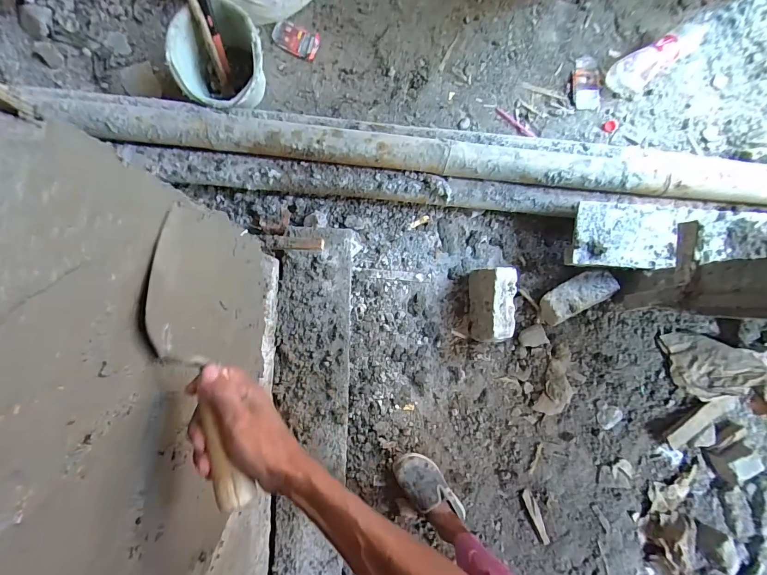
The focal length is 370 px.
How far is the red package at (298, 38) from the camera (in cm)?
106.4
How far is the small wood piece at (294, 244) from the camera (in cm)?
73.9
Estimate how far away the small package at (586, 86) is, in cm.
113.9
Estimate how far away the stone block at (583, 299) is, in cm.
99.9
